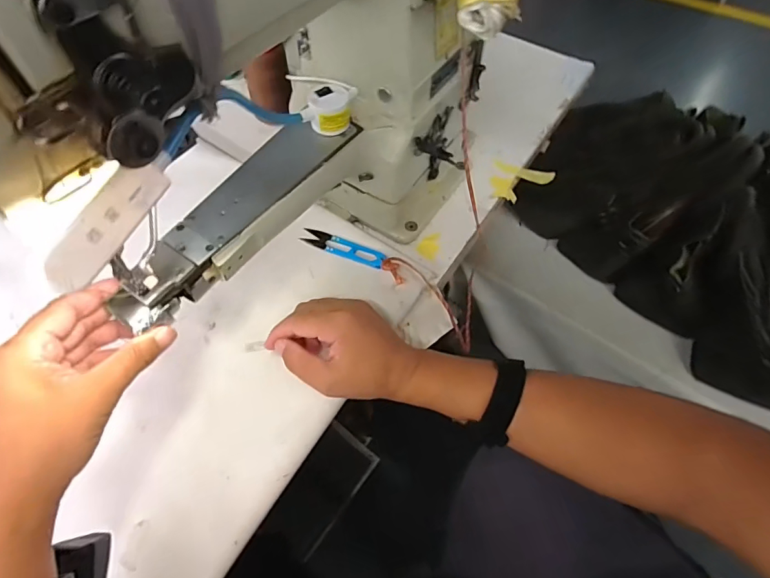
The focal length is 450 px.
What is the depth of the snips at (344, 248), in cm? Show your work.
Edge pixels: (305, 231), (386, 260)
Actual size ≈ 9.6 cm
Size in the image = √((386 − 305)² + (260 − 231)²) = 86 px
Depth = focal length × actual size / size in the image = 450 × 9.6 / 86 = 50.2 cm
